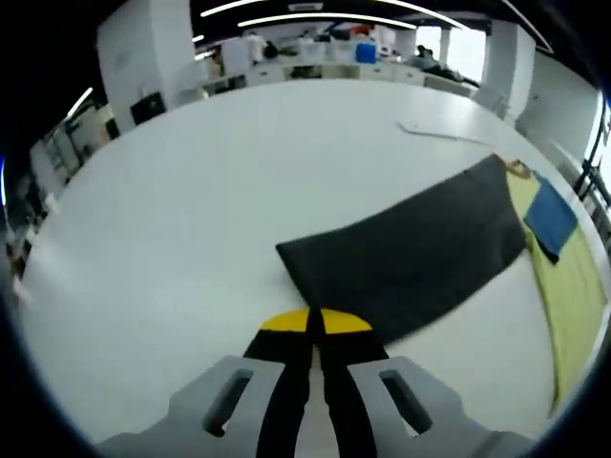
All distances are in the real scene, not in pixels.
Measured point to point, the spot at (336, 53) and the spot at (310, 90) are 68.5 inches apart.
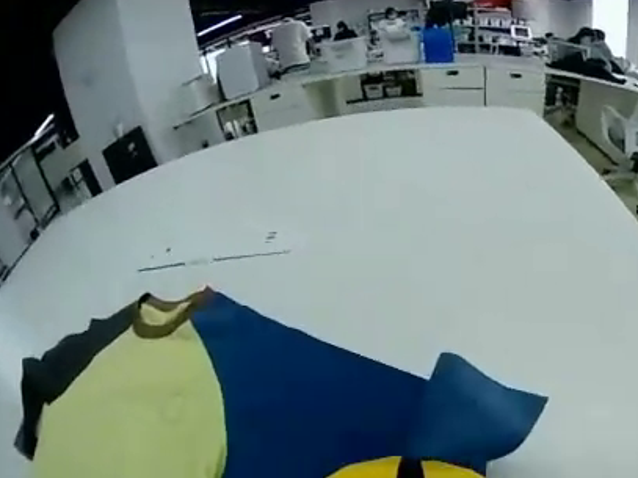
Measured point to point, the spot at (475, 328) and the spot at (171, 273) are 15.9 inches apart.
